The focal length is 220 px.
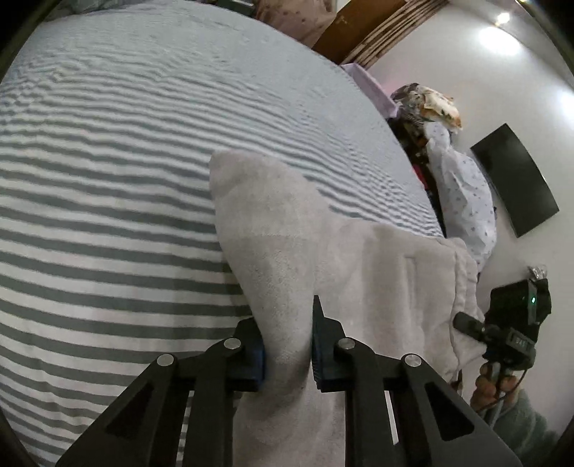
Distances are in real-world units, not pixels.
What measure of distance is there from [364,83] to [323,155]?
250.1cm

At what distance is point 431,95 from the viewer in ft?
4.676

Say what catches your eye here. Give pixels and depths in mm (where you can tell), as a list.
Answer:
- black wall panel (516, 180)
- grey-and-white striped cover (107, 180): 131 mm
- patterned pillow (462, 194): 1207 mm
- pants (323, 252)

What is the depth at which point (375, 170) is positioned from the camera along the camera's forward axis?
45.3 centimetres

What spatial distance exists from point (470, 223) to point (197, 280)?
67.43 inches

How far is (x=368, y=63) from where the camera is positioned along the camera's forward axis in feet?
8.006

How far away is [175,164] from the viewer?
0.576 feet

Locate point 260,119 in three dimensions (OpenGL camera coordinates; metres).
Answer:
(-0.036, 0.174, -0.278)

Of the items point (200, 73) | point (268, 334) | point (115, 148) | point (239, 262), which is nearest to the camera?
point (268, 334)

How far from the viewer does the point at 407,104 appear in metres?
1.645

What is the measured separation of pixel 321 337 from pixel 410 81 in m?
3.366

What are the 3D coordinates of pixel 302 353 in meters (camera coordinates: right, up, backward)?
(0.007, -0.045, -0.083)

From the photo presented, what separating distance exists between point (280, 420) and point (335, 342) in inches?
2.00

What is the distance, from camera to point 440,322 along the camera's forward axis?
172mm

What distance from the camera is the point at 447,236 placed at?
132.3 cm

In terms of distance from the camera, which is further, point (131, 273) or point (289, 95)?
point (289, 95)

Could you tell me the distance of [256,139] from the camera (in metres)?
0.254

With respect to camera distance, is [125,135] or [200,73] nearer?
[125,135]
